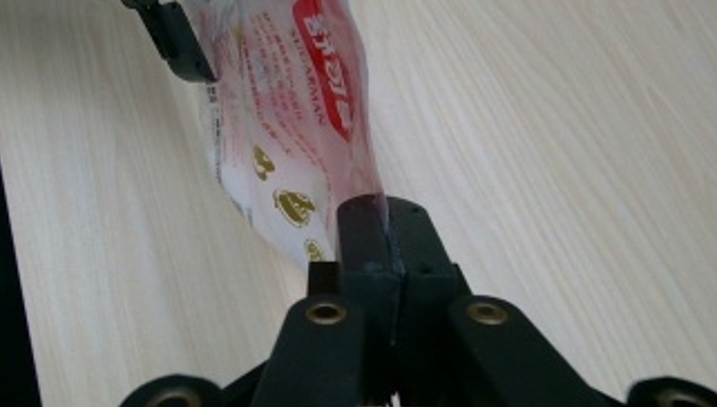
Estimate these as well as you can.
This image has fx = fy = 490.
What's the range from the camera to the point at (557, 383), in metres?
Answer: ~0.06 m.
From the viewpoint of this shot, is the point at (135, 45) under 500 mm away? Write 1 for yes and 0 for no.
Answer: 1
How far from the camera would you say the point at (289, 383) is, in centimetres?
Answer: ~6 cm.
